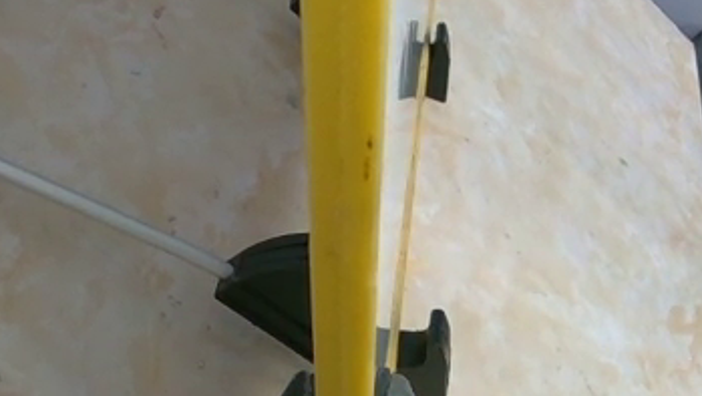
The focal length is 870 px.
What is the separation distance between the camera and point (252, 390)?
0.237 meters

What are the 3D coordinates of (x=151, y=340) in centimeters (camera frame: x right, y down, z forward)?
(-5.2, 3.8, 22.6)

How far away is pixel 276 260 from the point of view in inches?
9.22

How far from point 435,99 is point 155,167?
0.172 metres

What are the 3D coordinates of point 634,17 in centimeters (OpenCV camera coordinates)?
(21.8, -13.8, 68.4)

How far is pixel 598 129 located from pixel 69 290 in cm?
36.4

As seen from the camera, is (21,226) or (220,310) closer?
(21,226)

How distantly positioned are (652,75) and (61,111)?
48.5 centimetres

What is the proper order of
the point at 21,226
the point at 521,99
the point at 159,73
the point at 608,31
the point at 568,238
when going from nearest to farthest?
the point at 21,226, the point at 159,73, the point at 568,238, the point at 521,99, the point at 608,31

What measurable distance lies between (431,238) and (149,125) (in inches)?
4.70

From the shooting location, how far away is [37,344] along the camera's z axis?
205 millimetres

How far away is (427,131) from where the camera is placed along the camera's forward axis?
1.250ft

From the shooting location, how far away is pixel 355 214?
0.078 metres

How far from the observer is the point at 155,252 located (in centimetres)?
24.6

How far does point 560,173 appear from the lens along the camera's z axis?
44.2 centimetres

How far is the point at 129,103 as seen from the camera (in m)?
0.274

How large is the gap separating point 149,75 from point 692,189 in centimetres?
38.9

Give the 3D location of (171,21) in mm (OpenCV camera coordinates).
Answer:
(-63, -61, 313)

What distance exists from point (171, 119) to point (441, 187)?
0.126 m

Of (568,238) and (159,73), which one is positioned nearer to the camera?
(159,73)

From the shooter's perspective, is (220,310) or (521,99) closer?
(220,310)

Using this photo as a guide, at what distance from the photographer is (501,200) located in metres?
0.388

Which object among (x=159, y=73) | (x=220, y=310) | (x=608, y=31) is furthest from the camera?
(x=608, y=31)
